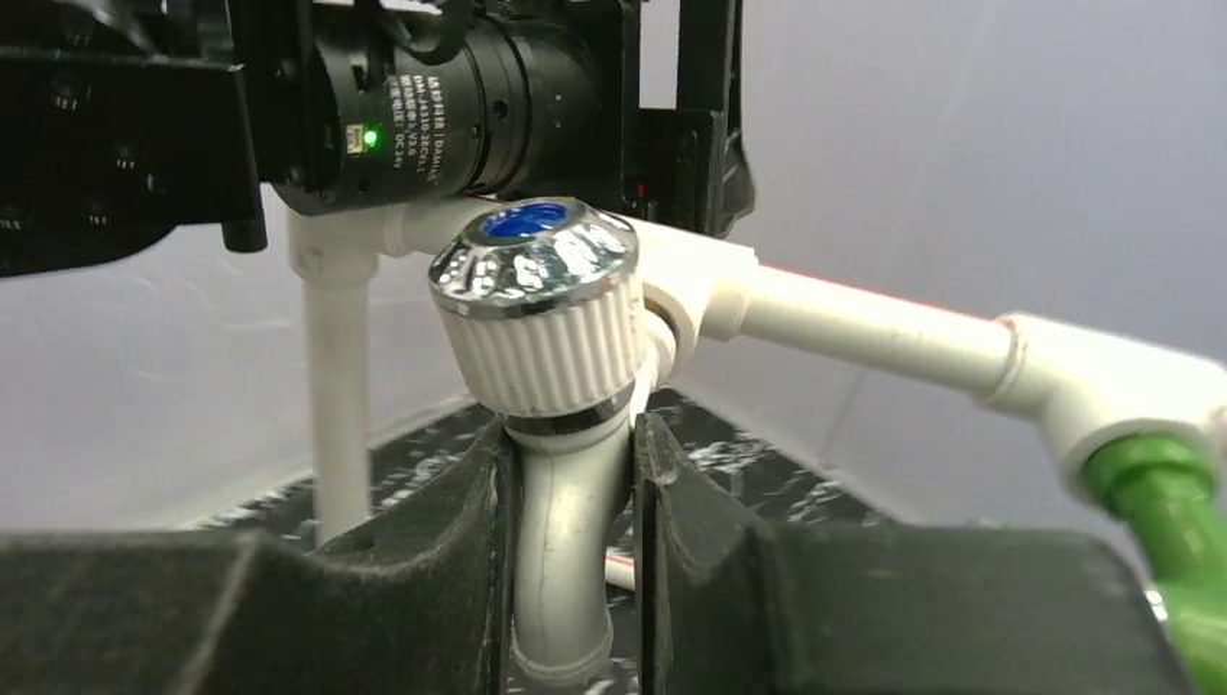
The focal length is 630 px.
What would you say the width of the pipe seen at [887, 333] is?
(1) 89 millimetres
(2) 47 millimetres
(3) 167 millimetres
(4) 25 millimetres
4
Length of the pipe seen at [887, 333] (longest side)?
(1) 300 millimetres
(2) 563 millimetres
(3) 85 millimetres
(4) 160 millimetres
3
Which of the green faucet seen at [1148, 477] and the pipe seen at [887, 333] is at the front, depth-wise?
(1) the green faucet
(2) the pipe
1
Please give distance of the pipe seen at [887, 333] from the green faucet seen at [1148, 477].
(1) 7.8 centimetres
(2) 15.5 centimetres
1
